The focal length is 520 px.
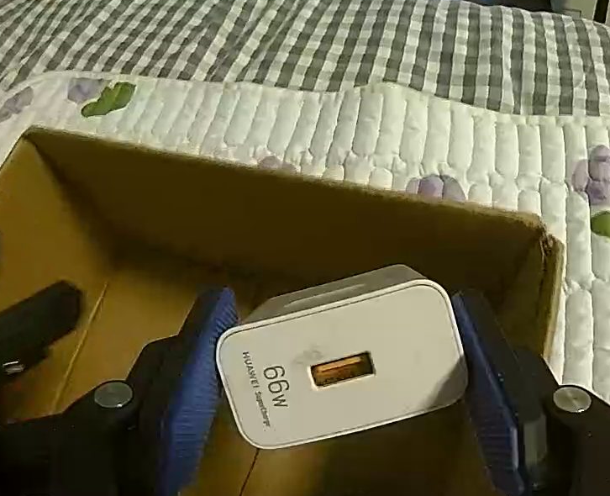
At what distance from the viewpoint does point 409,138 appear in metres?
0.30

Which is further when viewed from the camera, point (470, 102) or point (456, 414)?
point (470, 102)

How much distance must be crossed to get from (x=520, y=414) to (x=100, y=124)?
1.147 feet

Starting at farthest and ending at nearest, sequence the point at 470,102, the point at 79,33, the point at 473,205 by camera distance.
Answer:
the point at 79,33, the point at 470,102, the point at 473,205

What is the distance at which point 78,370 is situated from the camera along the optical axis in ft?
0.87

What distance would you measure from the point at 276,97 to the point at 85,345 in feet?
0.66

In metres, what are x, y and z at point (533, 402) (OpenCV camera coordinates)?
(0.036, 0.026, 0.076)

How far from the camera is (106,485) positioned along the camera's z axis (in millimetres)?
63

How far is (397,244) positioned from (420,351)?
85 millimetres

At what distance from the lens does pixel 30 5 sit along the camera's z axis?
452mm

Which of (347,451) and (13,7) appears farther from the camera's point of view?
(13,7)

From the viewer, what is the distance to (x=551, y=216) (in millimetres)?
261

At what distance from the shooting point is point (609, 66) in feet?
1.03

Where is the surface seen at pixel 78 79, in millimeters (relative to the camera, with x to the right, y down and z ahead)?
(-185, -128, 374)

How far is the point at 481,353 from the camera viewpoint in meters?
0.09

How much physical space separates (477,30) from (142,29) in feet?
0.93

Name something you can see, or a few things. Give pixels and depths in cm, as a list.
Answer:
- charger [344,355]: 10.1 cm

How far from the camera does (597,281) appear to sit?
0.23 m
